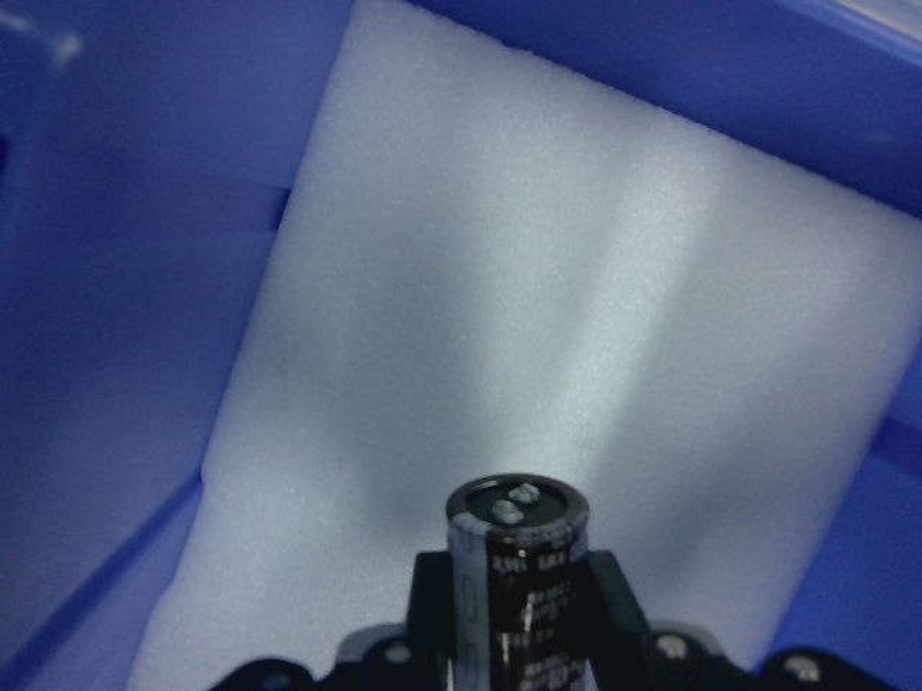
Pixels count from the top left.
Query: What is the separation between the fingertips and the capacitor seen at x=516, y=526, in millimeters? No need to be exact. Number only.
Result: 29
